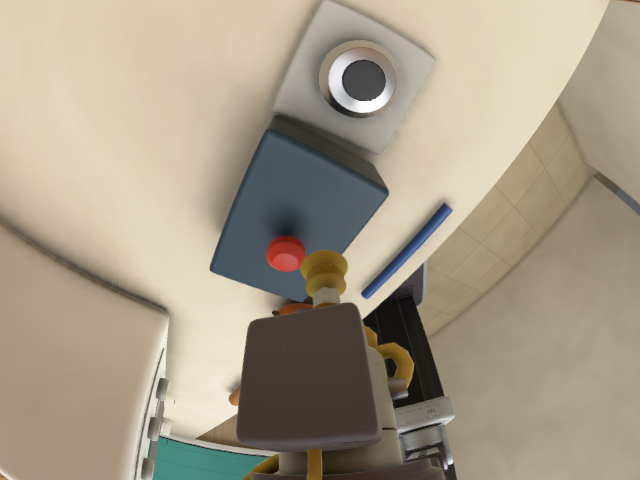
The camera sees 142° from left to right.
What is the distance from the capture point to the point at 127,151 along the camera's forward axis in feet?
0.574

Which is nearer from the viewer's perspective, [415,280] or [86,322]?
[86,322]

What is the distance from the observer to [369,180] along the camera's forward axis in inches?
6.23

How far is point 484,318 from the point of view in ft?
5.772

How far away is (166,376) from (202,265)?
460mm

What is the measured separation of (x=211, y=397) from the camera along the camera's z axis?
584 mm

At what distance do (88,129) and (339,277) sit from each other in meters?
0.254

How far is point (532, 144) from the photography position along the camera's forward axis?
104.4 centimetres

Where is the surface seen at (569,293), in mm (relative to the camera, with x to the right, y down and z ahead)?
(1711, 367, 1151)

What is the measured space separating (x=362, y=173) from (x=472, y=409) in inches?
87.39

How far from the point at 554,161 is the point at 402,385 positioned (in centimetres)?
186.0

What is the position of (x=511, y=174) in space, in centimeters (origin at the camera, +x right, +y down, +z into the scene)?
(110.5, -37.8, 117.0)

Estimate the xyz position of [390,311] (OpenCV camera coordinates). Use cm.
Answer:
(37.4, 37.9, 129.8)

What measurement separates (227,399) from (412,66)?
30.86 inches

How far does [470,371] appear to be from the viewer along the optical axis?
5.439 feet

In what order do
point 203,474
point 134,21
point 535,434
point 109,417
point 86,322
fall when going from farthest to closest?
point 203,474
point 535,434
point 86,322
point 109,417
point 134,21

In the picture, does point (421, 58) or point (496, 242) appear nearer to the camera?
point (421, 58)

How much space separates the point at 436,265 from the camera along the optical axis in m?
1.590

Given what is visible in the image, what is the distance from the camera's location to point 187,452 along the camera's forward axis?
143.3cm

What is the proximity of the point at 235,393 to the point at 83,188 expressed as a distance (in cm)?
49.7

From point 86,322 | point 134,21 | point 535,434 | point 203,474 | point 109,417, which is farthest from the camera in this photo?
point 203,474

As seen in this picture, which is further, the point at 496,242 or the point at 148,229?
the point at 496,242

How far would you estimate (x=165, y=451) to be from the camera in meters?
1.335
